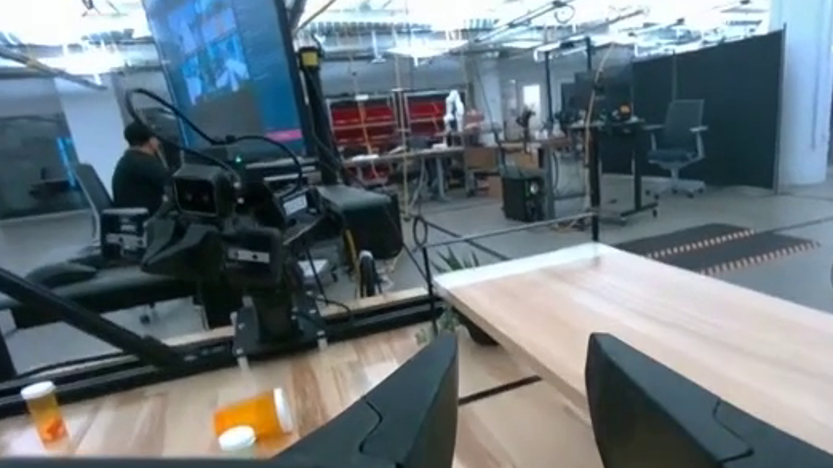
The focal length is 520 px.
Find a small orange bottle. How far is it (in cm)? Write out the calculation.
Location: (261, 414)
Edges: (246, 400), (257, 438)
Size in pixels = sqrt((257 - 246)^2 + (438 - 400)^2) = 40 px
Physical size: about 4.1 cm
Distance from the camera = focal length * physical size / size in pixels = 520 * 4.1 / 40 = 53.3 cm
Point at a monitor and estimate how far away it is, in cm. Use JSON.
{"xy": [218, 16], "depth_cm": 101.8}
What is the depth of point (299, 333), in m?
0.743
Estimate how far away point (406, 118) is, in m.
5.099
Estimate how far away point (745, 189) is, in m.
5.513
